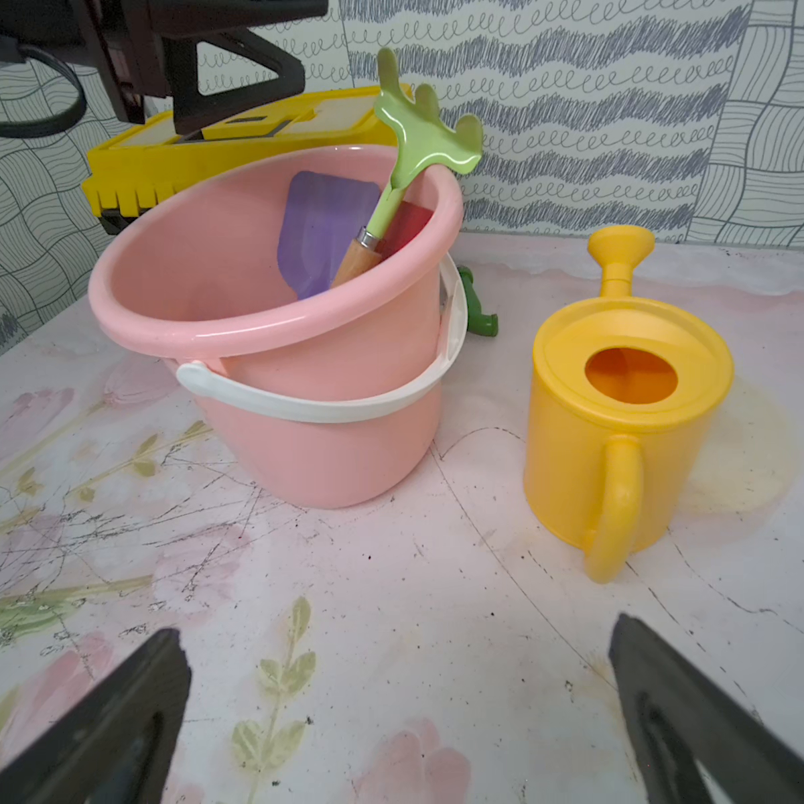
Question: Which side of the fingers is the light green rake seen at (389, 201) on, and how far over? Use a full sentence.
Answer: To line the gripper up with the light green rake seen at (389, 201), it needs to move 0.5 cm left.

Question: Ignoring left-right and up-down, how far ahead of the fingers along the gripper's axis is the light green rake seen at (389, 201)? Use a full sentence.
Answer: The approach-axis offset between the TCP and the light green rake seen at (389, 201) is 24.5 cm.

Question: Operator here: in the gripper camera, should I jog up or down to aim at the light green rake seen at (389, 201)? Use a full sentence.
Answer: To point right at the light green rake seen at (389, 201), the image-frame shift for the gripper is up.

